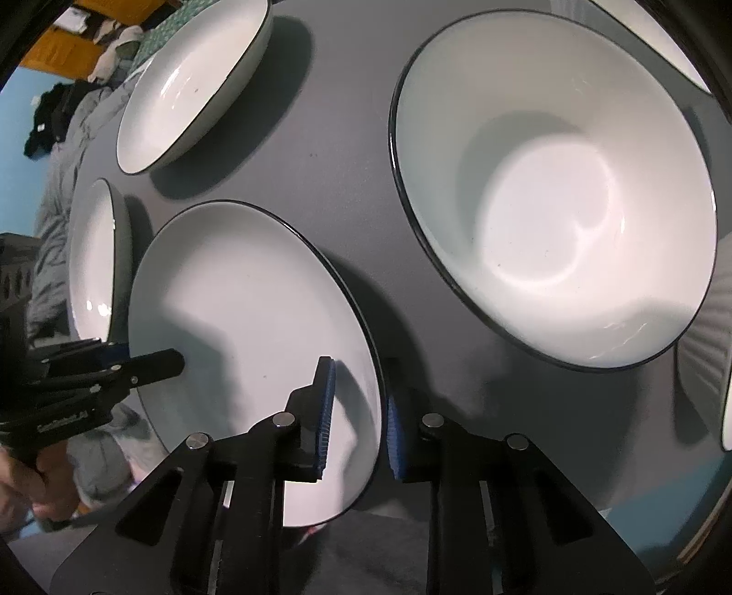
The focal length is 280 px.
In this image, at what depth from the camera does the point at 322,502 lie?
0.108m

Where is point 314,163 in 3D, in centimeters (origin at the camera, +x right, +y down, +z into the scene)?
(-2.5, -8.2, 15.6)

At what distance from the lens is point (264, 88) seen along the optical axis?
0.537ft

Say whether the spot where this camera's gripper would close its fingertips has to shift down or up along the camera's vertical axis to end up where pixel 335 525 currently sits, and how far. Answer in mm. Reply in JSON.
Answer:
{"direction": "down", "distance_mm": 139}

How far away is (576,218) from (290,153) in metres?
0.171

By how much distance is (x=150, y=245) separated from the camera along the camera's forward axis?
0.409 ft

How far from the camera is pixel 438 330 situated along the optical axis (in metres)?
0.142

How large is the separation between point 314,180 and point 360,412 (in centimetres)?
12.9

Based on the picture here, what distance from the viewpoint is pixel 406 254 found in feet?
0.476

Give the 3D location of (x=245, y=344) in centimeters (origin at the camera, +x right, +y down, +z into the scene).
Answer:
(-5.9, 2.4, 14.2)

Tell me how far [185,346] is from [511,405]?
19.5 cm

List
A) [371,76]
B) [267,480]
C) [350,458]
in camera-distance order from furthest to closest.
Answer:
[371,76], [350,458], [267,480]

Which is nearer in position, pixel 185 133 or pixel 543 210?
pixel 543 210

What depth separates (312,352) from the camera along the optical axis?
0.126 m

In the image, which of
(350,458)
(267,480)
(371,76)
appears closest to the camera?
(267,480)

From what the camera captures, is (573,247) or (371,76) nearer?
(573,247)

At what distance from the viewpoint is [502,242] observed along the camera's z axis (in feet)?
0.397

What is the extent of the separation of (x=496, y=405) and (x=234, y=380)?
0.484 feet

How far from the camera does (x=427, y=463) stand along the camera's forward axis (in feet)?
0.208

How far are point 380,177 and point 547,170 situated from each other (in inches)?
3.67

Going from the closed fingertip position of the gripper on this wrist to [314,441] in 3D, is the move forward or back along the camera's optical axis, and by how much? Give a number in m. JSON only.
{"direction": "back", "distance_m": 0.059}

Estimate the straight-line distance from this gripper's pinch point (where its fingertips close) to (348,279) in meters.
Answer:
0.054

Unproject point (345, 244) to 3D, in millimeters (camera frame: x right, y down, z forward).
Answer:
(-6, -30, 154)

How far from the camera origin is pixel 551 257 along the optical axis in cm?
11.5

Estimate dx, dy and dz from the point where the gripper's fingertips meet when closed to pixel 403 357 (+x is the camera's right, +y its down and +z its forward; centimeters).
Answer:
(2.4, -0.5, 2.0)

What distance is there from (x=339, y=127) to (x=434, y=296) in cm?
11.5

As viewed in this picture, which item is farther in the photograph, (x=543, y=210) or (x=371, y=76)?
(x=371, y=76)
